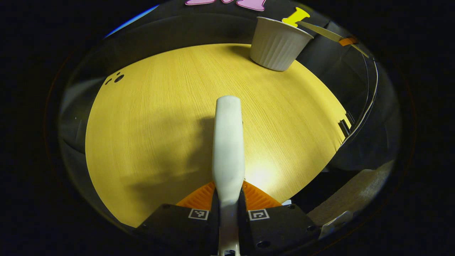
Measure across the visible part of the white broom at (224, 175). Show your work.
Actual size ≈ 3.3 cm
Edge pixels: (212, 175), (244, 175)
Size in pixels = 244 − 212 = 32 px
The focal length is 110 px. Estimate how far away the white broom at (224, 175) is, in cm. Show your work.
Distance from the camera = focal length × actual size / size in pixels = 110 × 3.3 / 32 = 11.3 cm
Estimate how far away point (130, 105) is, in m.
0.202
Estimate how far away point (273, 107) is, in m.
0.258
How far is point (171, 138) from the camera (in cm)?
18.8
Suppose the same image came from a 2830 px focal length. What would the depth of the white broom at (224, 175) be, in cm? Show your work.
Distance from the camera = focal length × actual size / size in pixels = 2830 × 3.3 / 32 = 291.8 cm
